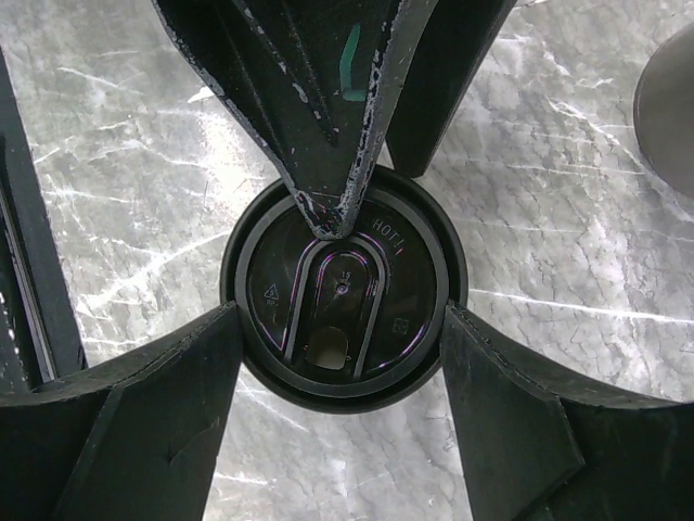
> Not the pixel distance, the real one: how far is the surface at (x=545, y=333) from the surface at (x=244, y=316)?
Around 18.0 centimeters.
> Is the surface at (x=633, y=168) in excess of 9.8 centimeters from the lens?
yes
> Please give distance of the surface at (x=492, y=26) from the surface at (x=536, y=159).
Roughly 12.5 centimeters in a straight line.
